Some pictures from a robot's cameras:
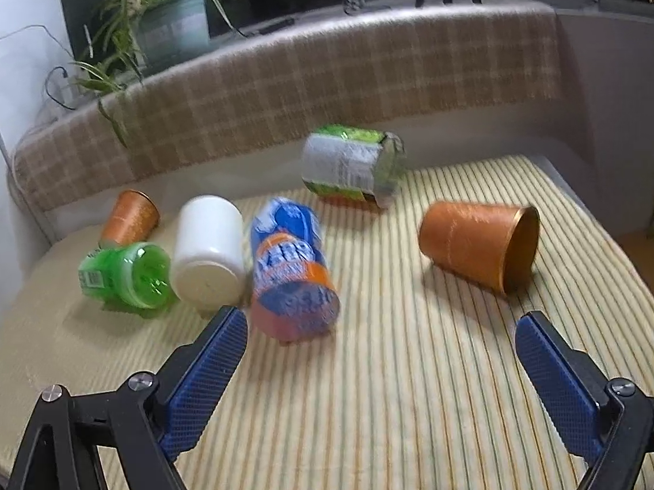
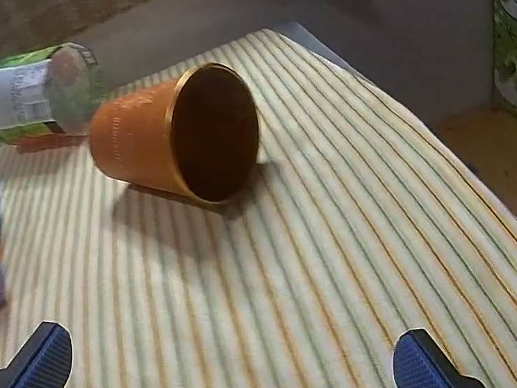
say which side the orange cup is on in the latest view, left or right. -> left
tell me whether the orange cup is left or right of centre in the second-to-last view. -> right
